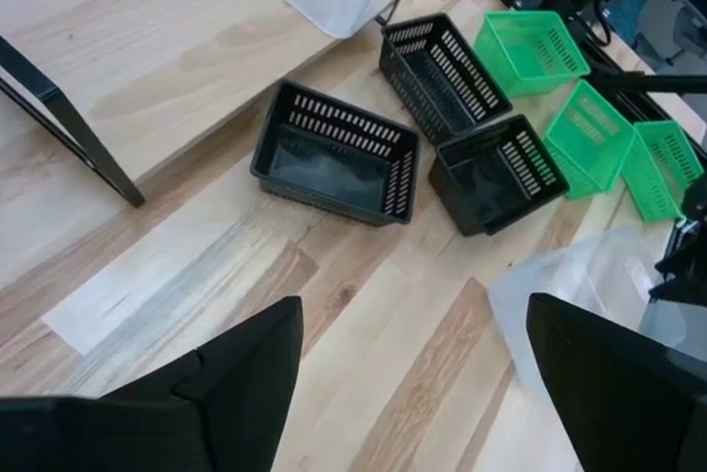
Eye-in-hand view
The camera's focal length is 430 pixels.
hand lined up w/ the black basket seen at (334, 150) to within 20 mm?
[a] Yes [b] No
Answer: b
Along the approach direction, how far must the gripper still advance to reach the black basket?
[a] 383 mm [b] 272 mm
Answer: a
